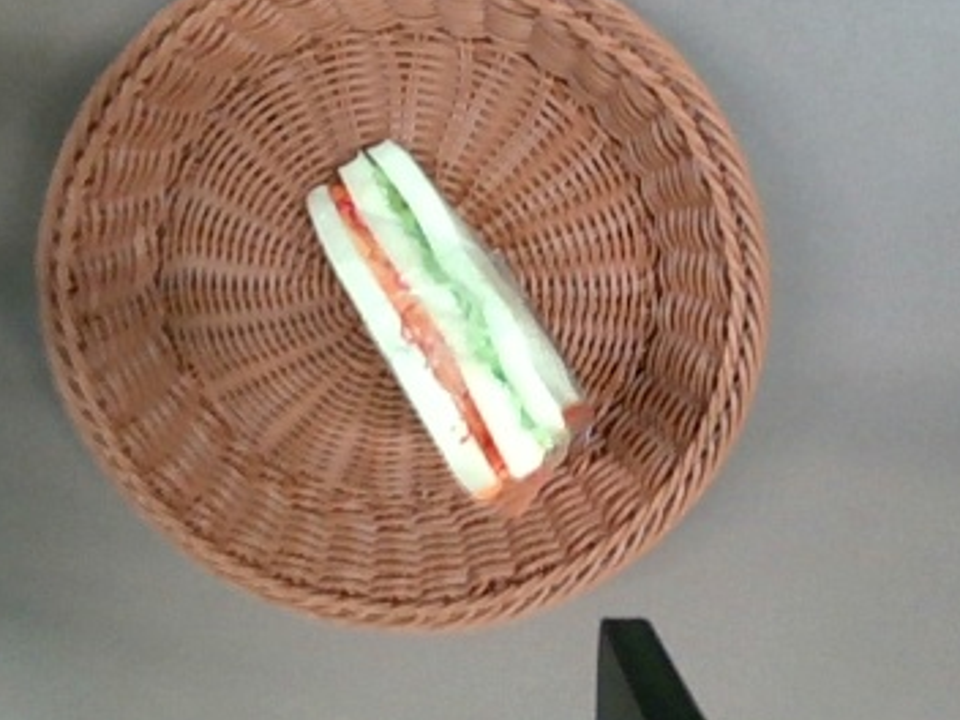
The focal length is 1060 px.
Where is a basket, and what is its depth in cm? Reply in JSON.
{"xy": [225, 385], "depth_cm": 48.1}
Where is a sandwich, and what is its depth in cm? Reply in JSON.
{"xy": [492, 391], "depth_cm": 36.6}
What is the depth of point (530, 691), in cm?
53.5
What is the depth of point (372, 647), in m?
0.533
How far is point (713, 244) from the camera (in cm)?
41.4
